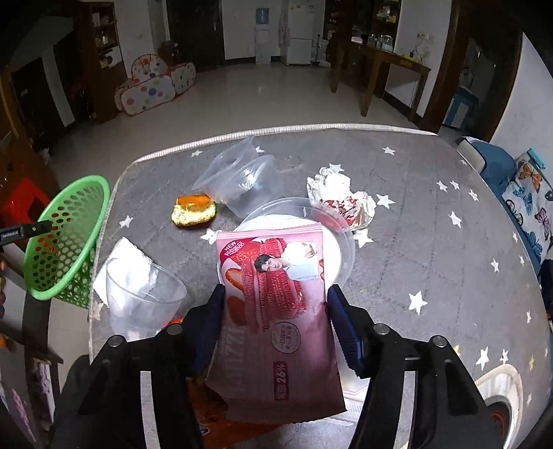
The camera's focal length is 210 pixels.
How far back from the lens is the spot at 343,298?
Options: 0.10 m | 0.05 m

0.10 m

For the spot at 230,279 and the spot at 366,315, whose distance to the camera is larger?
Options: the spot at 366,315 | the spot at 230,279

the spot at 230,279

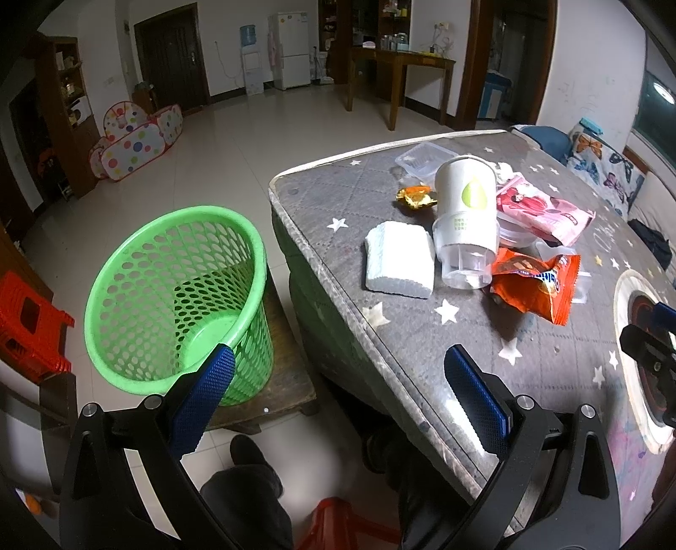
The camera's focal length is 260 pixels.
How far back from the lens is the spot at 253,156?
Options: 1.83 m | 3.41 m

1.83 m

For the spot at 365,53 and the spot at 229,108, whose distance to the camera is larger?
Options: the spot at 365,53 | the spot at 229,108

the spot at 229,108

